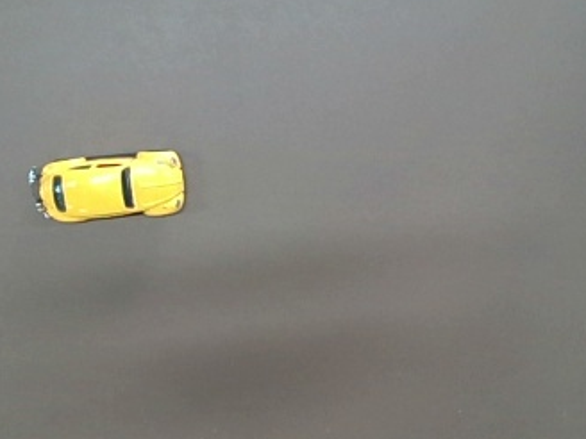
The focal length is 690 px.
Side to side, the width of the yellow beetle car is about 4.5 centimetres.
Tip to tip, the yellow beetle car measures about 11.2 centimetres.
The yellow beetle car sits 49.1 centimetres from the camera.
